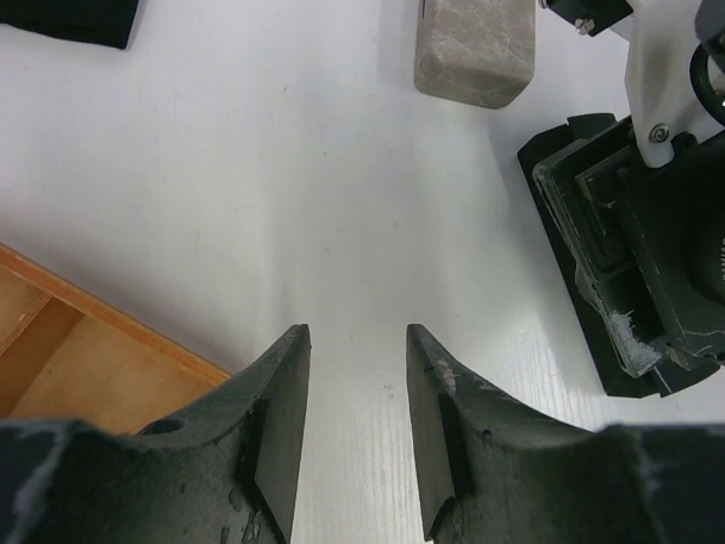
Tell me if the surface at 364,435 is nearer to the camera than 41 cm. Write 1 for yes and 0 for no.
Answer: 1
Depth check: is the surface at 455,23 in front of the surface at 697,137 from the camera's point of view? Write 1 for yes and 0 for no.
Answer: 0
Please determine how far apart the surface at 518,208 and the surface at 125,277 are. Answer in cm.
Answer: 22.7 cm.
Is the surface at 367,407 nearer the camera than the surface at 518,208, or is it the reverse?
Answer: The surface at 367,407.
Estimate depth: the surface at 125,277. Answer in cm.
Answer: 23.3 cm.
